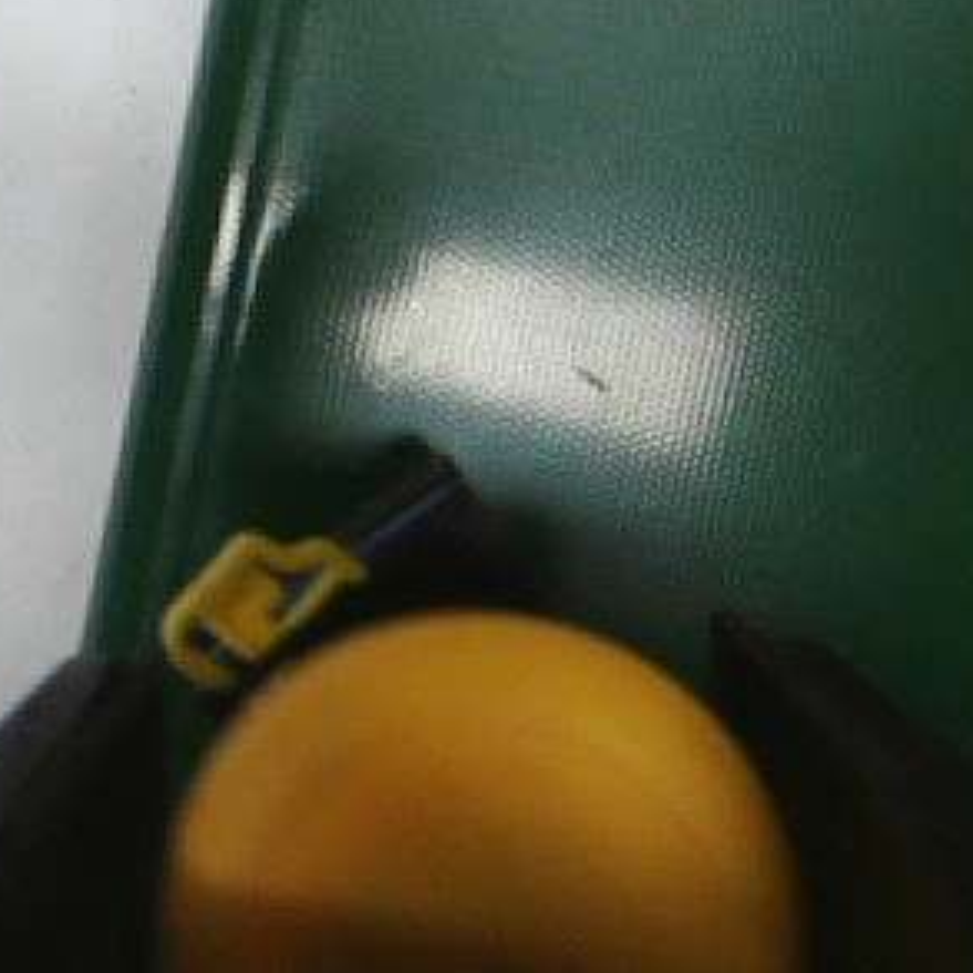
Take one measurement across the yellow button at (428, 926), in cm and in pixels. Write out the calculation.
Real size ≈ 4.2 cm
Opposite edges: (164, 920), (798, 936)
Size in pixels = √((798 - 164)² + (936 - 920)²) = 634 px
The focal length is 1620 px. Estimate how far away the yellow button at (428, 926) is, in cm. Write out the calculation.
Distance = focal length · real size / size in pixels = 1620 · 4.2 / 634 = 10.7 cm
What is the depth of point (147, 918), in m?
0.117
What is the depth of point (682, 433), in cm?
17.1
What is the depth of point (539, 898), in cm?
10.1
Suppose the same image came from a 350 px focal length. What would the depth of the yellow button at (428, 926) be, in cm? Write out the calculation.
Distance = focal length · real size / size in pixels = 350 · 4.2 / 634 = 2.3 cm
